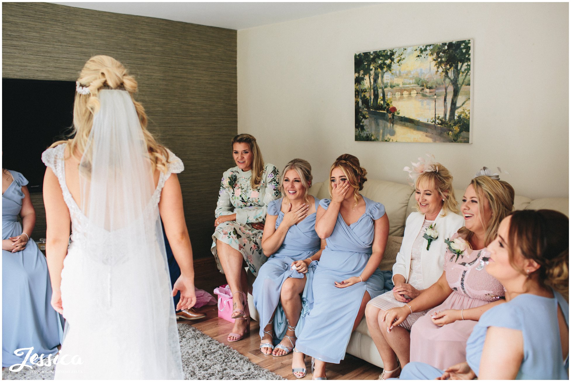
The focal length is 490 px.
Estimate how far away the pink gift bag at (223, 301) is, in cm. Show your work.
Edges: (222, 285), (229, 321)
Physical size across the line of sight ≈ 26.4 cm
Apparent size = √((229 − 222)² + (321 − 285)²) = 37 px
Depth = focal length × physical size ÷ apparent size = 490 × 26.4 ÷ 37 = 349.6 cm
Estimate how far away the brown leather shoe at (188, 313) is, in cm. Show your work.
Edges: (176, 317), (205, 315)
Physical size across the line of sight ≈ 21.3 cm
Apparent size = √((205 − 176)² + (317 − 315)²) = 29 px
Depth = focal length × physical size ÷ apparent size = 490 × 21.3 ÷ 29 = 359.9 cm
